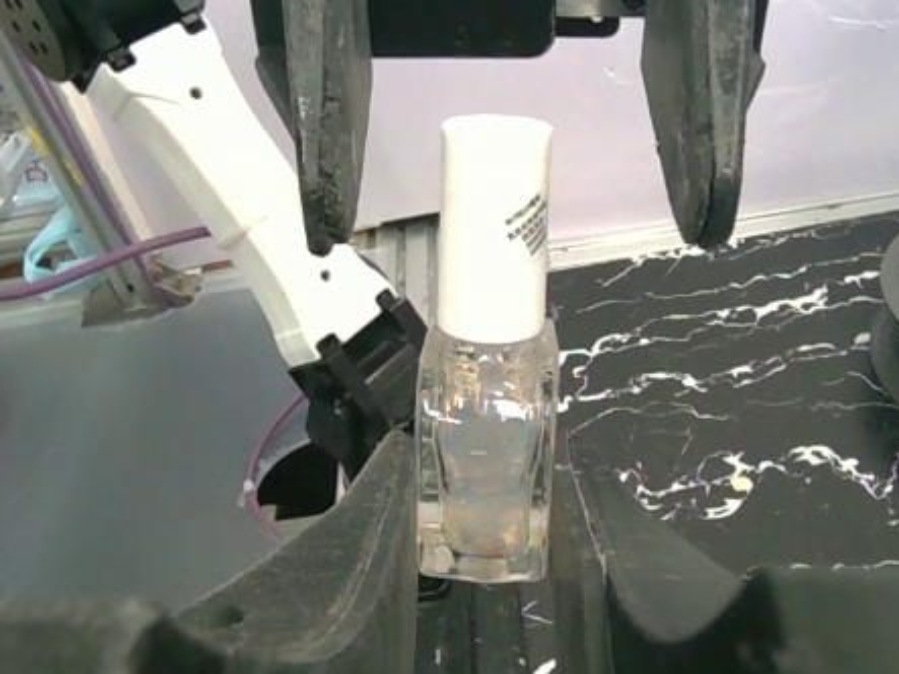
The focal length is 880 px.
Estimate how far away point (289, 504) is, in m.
0.623
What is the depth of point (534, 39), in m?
0.187
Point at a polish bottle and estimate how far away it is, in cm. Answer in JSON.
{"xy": [488, 364], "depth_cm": 12.5}
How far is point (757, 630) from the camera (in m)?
0.040
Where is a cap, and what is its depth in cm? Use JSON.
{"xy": [494, 224], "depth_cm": 11.9}
